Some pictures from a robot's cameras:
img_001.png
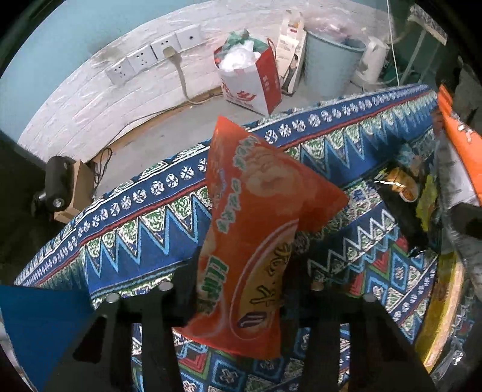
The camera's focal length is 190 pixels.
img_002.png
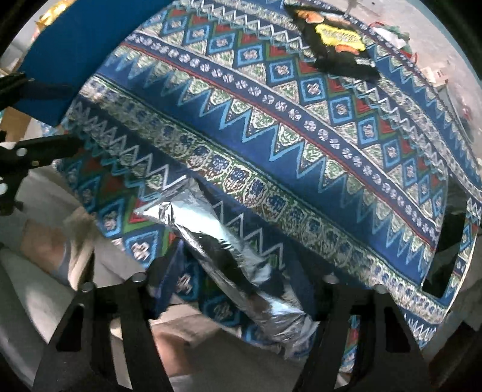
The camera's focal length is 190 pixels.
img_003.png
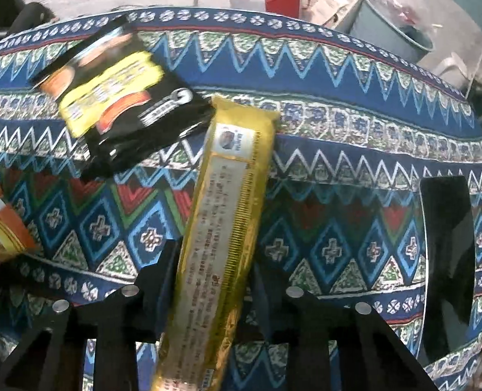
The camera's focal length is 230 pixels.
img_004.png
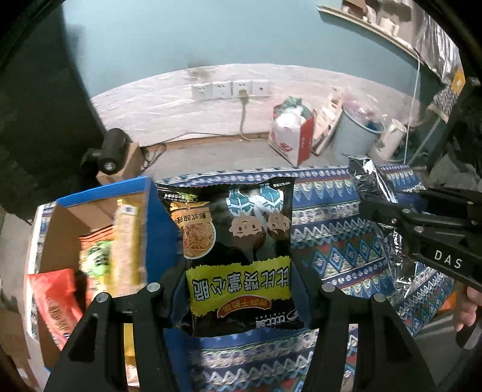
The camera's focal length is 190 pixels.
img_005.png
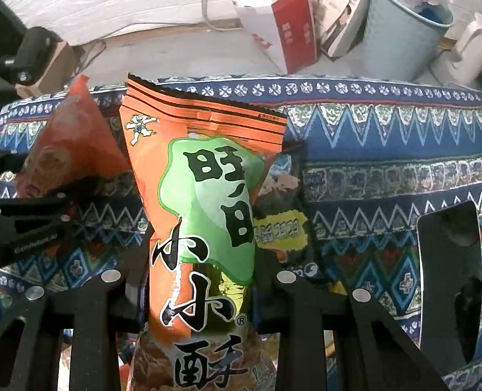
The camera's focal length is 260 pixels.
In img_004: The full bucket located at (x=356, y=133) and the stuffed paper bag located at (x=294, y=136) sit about 31.8 cm from each other.
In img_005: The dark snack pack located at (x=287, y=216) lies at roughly 17.2 cm from the camera.
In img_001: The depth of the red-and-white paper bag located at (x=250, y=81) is 43.8 cm.
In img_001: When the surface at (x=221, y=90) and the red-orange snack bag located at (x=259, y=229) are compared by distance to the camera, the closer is the red-orange snack bag located at (x=259, y=229).
